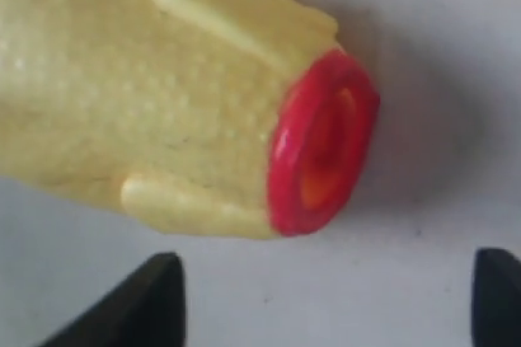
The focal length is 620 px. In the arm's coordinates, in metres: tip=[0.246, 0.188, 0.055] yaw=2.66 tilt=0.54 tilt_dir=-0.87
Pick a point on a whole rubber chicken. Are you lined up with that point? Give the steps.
Whole rubber chicken: at (111, 71)
Going straight down, the gripper lands at: (437, 208)
Error right in the image: about -0.062 m
Error up in the image: about 0.039 m
Image right, in the arm's axes = (cos(yaw), sin(yaw)) = (cos(2.66), sin(2.66)) = (-0.886, 0.463)
Image up, in the arm's axes = (-sin(yaw), cos(yaw)) = (-0.463, -0.886)
Move = error right * image right + error up * image up = -0.062 * (-0.886, 0.463) + 0.039 * (-0.463, -0.886) = (0.037, -0.063) m
Goal = tip + move = (0.246, 0.188) + (0.037, -0.063) = (0.283, 0.125) m
Distance to move = sqrt(0.037^2 + (-0.063)^2) = 0.073 m
Lined up (within 0.02 m)? 0.073 >= 0.02, so no
